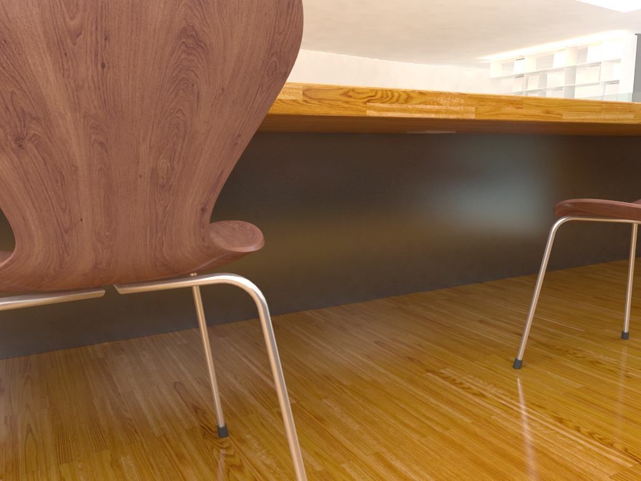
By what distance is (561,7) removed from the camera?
7544mm

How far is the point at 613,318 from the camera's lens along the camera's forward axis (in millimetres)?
1664

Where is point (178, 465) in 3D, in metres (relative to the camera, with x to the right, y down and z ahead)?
(-0.23, 0.36, 0.90)

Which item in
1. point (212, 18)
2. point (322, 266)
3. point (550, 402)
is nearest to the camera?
point (212, 18)

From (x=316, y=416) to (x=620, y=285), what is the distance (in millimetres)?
1517

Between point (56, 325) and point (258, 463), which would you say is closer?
point (258, 463)

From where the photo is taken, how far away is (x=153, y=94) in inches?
20.3

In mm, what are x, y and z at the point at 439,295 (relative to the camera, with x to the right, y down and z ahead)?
(415, 193, 1933)

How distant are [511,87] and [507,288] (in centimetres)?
1267

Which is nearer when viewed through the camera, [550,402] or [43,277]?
[43,277]

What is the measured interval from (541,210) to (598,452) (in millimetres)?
1450

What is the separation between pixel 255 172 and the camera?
162cm

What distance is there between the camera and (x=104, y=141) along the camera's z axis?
1.67 ft

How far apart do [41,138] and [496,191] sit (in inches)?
72.9

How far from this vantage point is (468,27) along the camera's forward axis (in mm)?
8783

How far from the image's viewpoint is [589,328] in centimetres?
157

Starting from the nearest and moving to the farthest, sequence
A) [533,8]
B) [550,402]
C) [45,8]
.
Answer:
[45,8] → [550,402] → [533,8]

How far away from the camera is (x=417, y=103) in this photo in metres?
0.98

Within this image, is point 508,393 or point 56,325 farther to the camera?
point 56,325

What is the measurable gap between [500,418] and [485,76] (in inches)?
517

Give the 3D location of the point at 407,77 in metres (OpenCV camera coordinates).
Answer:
(1.86, -3.51, 11.93)

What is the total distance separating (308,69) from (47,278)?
1081cm

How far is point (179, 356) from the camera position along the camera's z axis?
1376 mm
